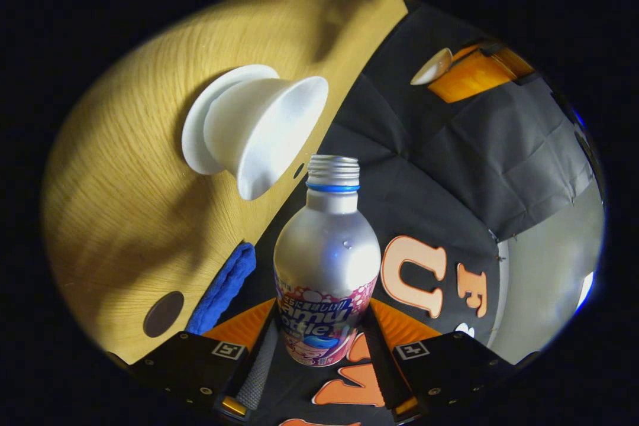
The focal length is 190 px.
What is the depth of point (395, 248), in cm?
58.5
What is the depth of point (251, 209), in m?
0.327
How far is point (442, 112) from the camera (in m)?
0.589
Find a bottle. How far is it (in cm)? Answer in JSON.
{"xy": [327, 253], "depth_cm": 8.7}
